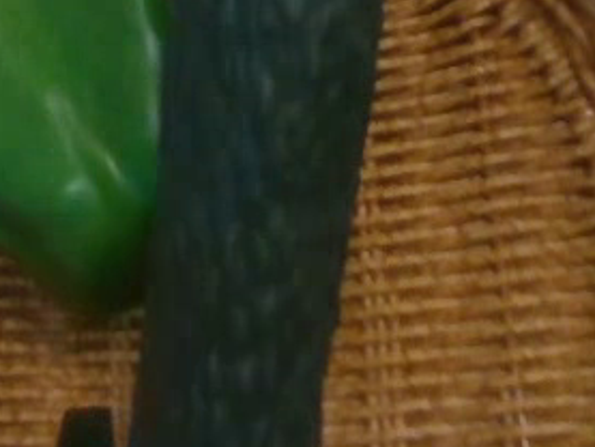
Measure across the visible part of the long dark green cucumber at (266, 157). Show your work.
Actual size ~ 3.4 cm
Edges: (163, 145), (359, 169)
Apparent size = sqrt((359 - 163)**2 + (169 - 145)**2) = 197 px
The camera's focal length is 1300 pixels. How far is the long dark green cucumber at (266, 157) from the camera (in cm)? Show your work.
Distance from the camera = focal length * actual size / apparent size = 1300 * 3.4 / 197 = 22.4 cm
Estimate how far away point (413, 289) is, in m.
0.28
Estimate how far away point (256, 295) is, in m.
0.22
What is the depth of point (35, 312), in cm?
30.6
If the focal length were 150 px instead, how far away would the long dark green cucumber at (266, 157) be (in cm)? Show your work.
Distance from the camera = focal length * actual size / apparent size = 150 * 3.4 / 197 = 2.6 cm
